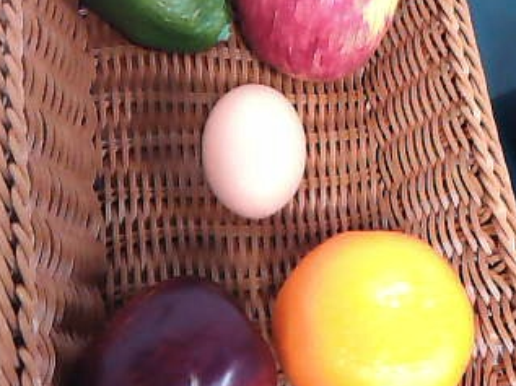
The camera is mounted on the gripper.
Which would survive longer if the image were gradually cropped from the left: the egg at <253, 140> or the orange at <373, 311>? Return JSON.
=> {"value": "the orange"}
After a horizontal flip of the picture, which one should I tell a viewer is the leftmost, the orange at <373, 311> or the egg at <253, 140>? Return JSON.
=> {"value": "the orange"}
